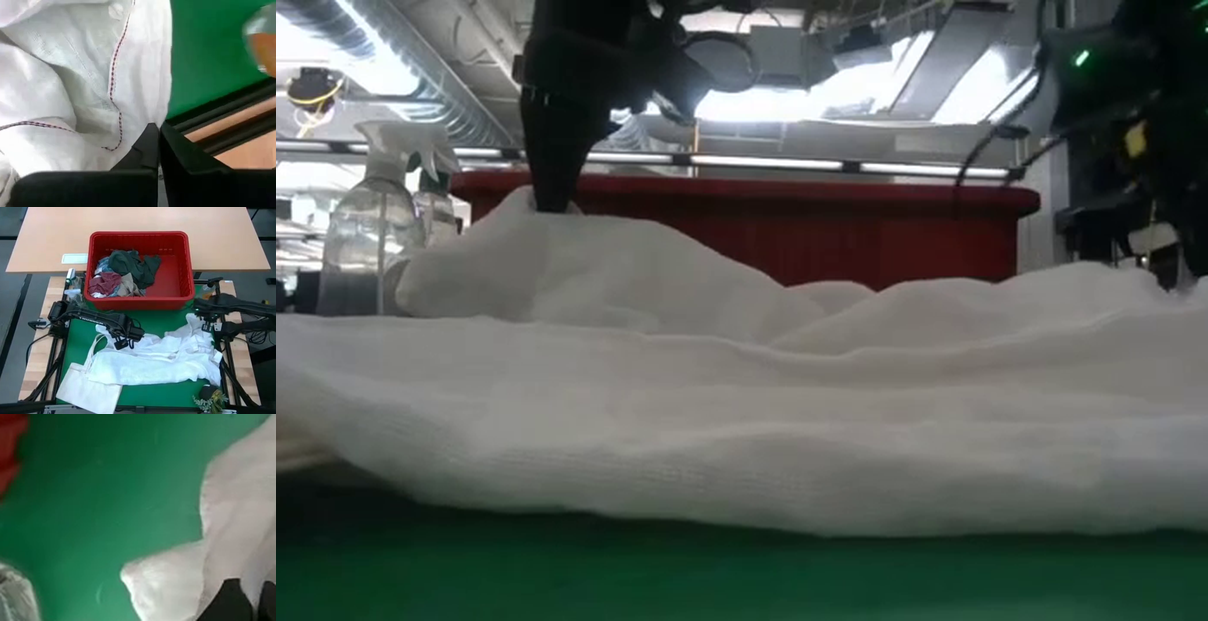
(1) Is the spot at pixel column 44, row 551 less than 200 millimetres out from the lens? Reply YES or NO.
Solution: NO
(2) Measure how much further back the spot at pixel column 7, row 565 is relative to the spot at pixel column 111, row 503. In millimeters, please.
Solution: 59 millimetres
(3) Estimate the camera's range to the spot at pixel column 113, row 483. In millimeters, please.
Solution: 267 millimetres
